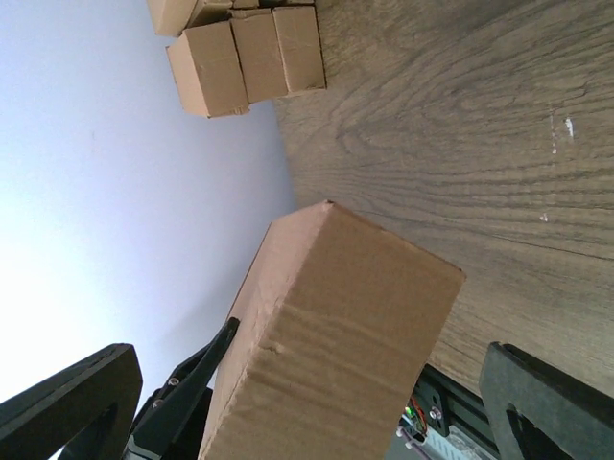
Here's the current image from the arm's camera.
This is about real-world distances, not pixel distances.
Query: The spot at pixel 15,353 to the spot at pixel 203,54, how far?
Result: 0.573 meters.
Query: Tell me how far into the scene the spot at pixel 471,335 sits, measured from the camera.
Result: 0.364 meters.
Query: So how far away from us is the spot at pixel 15,353 in this picture?
Result: 0.607 meters.
